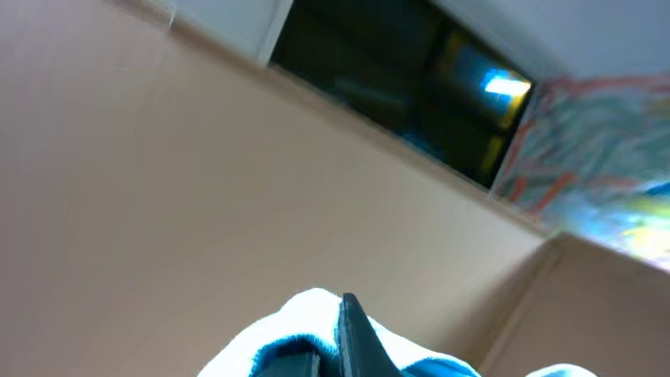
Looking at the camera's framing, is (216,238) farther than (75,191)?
Yes

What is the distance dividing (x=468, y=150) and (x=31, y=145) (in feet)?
8.68

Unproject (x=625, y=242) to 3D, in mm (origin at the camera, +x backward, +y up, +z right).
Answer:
(-1876, -296, 1617)

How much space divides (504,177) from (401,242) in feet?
7.01

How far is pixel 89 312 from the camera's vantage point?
569 millimetres

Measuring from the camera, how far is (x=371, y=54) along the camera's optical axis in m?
2.28

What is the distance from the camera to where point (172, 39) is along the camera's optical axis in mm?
518

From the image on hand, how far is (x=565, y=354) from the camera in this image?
34.11 inches

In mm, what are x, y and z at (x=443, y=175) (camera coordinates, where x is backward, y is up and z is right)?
(-766, 31, 242)

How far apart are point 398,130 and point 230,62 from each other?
202.6 cm

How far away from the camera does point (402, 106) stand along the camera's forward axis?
2432 millimetres

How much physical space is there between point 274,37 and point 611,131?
2.17 meters

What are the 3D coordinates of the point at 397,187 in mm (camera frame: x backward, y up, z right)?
(-730, 3, 131)

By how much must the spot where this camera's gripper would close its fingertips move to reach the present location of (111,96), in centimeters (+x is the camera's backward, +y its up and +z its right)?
(-41.3, 17.3, -33.8)

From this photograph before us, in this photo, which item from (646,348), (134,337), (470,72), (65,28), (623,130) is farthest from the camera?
(470,72)

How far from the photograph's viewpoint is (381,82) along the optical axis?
2.35m

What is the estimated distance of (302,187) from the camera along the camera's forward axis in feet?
2.14

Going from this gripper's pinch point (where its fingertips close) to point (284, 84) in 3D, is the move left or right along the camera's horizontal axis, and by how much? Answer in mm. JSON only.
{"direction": "left", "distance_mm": 89}

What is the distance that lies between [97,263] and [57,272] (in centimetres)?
5.6

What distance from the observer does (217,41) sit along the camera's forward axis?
541 millimetres

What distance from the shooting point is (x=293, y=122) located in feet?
2.02

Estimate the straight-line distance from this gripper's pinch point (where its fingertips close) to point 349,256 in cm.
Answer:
64.7

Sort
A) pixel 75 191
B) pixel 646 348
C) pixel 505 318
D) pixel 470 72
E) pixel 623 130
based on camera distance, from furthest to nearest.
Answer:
pixel 470 72 → pixel 623 130 → pixel 505 318 → pixel 646 348 → pixel 75 191

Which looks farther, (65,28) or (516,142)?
(516,142)

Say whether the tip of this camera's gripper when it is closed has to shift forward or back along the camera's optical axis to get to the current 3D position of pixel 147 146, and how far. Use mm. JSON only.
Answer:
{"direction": "forward", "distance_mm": 447}

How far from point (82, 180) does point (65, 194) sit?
0.03 m

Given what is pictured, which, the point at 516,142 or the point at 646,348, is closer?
the point at 646,348
